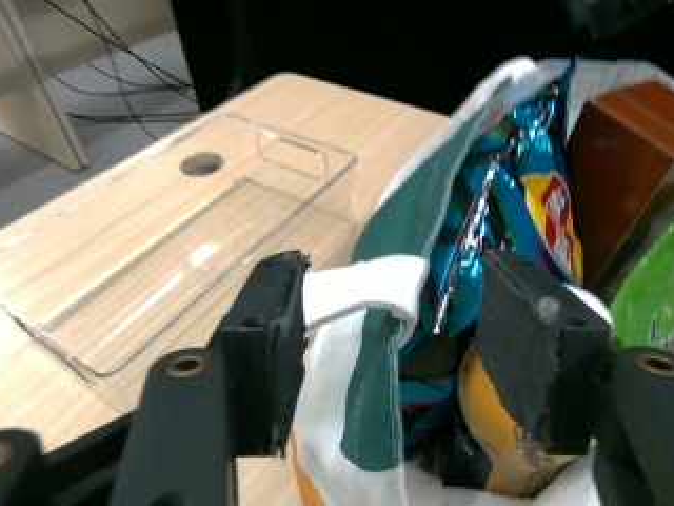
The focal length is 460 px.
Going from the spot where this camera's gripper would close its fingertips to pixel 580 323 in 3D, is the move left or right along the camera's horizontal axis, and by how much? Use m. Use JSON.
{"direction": "right", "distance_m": 0.024}

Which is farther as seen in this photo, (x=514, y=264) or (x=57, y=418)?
(x=57, y=418)

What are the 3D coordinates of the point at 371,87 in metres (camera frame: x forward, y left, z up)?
(1.173, -0.091, 0.427)

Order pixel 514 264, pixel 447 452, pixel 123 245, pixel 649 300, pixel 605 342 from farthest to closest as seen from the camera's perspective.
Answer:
pixel 123 245, pixel 447 452, pixel 649 300, pixel 514 264, pixel 605 342

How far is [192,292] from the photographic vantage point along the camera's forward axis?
0.391m

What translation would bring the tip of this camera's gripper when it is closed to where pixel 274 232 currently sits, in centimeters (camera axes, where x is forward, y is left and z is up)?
(22.4, 6.0, 2.1)

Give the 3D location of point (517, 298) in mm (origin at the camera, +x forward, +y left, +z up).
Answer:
(84, -34, -8)

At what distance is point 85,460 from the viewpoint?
0.063 meters

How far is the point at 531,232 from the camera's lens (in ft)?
0.619

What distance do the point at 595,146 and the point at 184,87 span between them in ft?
7.014

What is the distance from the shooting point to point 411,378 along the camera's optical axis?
0.230 m

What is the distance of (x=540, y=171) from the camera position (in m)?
0.210

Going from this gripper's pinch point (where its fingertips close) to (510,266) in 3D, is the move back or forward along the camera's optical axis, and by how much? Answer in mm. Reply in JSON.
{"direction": "back", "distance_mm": 20}

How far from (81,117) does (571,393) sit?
2273 millimetres

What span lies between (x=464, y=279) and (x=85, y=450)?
14.2cm

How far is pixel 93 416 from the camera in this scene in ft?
1.034

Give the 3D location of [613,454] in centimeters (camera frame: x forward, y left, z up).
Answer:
(6.6, -4.1, -3.0)

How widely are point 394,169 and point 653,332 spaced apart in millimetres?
352

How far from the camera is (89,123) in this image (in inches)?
75.80

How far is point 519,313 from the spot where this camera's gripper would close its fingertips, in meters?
0.035

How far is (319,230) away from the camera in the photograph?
440 millimetres

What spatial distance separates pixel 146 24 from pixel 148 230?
151.0cm

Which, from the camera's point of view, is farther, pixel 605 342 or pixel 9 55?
pixel 9 55

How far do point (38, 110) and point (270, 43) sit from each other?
2.727ft

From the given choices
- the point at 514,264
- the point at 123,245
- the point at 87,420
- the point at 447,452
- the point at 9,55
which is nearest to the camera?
the point at 514,264

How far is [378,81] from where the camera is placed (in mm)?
1148

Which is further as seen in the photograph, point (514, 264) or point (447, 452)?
point (447, 452)
